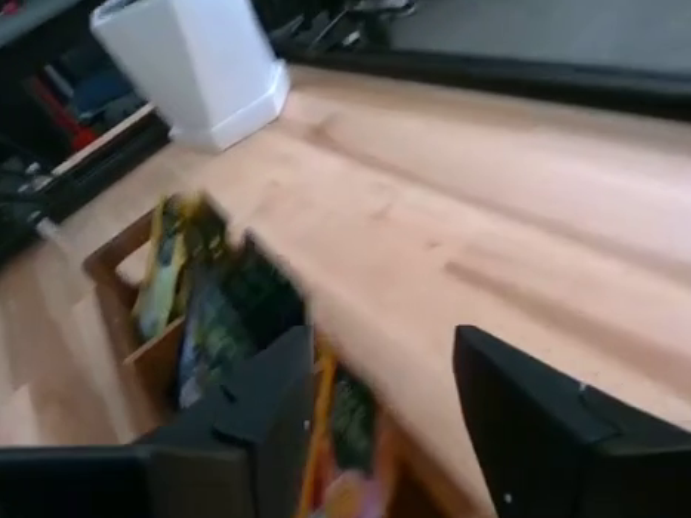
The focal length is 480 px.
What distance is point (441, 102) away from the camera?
1.185ft

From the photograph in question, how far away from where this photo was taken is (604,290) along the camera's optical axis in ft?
0.66

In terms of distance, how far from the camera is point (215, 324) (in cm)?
18.5

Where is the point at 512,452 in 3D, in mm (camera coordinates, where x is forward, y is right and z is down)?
(78, 27, 31)

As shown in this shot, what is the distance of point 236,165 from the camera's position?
42.9cm

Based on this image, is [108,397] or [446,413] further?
[108,397]

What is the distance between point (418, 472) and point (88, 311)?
284 mm

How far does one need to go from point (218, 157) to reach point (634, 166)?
345 millimetres

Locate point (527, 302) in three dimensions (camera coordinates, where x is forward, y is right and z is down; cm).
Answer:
(21.2, 8.0, 1.9)

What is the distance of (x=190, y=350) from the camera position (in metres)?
0.20

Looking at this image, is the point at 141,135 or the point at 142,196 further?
the point at 141,135

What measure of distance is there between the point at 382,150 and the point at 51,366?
0.903 feet

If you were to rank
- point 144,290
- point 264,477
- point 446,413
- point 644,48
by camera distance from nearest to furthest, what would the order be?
point 264,477
point 446,413
point 144,290
point 644,48

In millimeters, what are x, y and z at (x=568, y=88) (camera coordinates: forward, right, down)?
(292, 136, -104)

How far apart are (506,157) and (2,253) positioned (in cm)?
47.5

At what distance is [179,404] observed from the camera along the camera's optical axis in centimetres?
20.9

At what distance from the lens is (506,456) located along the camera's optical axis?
0.08m

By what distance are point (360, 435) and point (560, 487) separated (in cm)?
7.4

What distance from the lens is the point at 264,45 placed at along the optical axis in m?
0.44

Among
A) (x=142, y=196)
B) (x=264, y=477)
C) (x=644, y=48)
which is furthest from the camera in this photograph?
(x=644, y=48)

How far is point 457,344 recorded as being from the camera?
101 mm

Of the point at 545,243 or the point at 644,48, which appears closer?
the point at 545,243
